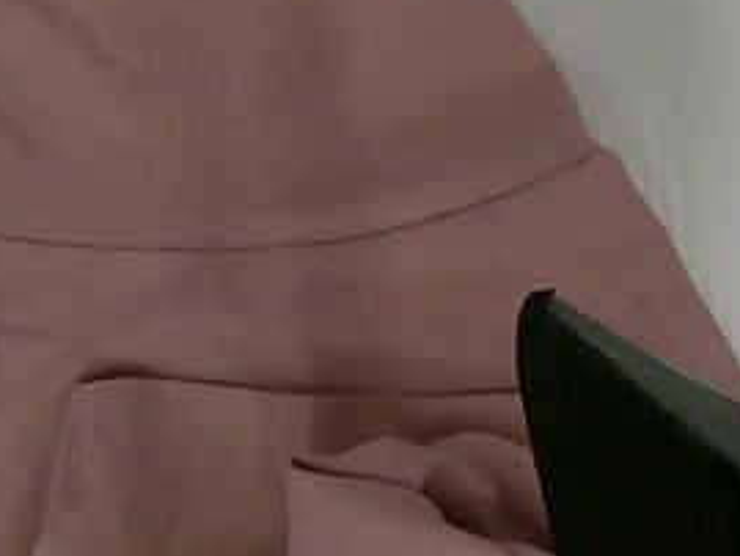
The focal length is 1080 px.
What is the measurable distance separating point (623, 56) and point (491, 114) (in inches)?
1.54

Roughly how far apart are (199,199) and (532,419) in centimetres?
16.5

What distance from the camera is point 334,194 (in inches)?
11.58

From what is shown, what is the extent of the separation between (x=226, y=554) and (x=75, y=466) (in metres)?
0.047

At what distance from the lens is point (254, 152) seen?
0.294 m

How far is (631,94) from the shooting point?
29.6cm

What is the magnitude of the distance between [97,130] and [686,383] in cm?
21.1

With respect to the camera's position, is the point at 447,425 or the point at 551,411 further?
the point at 447,425

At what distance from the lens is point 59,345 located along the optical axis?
0.298 metres

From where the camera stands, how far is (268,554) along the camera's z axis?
293mm

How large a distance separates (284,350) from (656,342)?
9.8 cm

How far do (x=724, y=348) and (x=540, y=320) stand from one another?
0.167m

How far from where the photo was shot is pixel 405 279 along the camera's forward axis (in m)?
0.294

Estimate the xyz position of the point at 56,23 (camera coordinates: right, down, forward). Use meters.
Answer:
(-0.087, -0.070, 0.286)

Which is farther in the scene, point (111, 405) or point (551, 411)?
point (111, 405)

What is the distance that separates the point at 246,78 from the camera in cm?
29.2

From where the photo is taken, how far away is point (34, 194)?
29.1 centimetres

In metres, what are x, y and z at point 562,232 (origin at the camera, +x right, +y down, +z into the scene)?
(0.050, -0.013, 0.292)

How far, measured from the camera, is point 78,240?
0.966ft

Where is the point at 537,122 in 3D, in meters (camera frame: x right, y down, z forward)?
(0.044, -0.042, 0.293)

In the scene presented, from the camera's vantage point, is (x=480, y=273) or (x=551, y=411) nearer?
(x=551, y=411)
